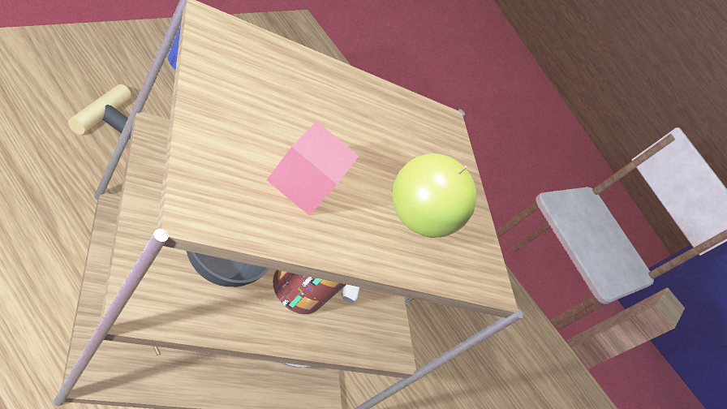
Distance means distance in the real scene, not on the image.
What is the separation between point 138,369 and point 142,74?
51.1cm

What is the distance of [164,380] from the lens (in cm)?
72.0

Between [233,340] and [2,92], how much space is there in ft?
1.72

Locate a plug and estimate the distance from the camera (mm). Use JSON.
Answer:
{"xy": [350, 293], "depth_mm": 711}

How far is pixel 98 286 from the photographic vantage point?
2.426 feet

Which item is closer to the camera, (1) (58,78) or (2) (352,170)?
(2) (352,170)

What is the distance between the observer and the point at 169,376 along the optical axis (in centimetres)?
72.6

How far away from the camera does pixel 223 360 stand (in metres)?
0.78

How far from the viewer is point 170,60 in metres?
1.03

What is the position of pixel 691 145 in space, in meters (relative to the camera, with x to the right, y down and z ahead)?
(1.160, -0.208, 2.111)

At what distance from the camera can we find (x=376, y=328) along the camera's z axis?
71.7 cm

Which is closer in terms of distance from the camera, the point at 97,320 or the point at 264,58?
the point at 264,58

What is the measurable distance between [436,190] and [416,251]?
0.07 meters

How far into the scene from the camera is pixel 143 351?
725 millimetres

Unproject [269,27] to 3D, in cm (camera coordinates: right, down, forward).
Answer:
(-19.9, -37.6, 126.8)

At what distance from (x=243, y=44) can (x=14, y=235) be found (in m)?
0.39

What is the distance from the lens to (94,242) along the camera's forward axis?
769 millimetres

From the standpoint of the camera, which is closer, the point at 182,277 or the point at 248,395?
the point at 182,277

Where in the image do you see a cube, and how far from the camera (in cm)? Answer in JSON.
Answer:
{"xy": [312, 167], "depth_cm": 48.4}
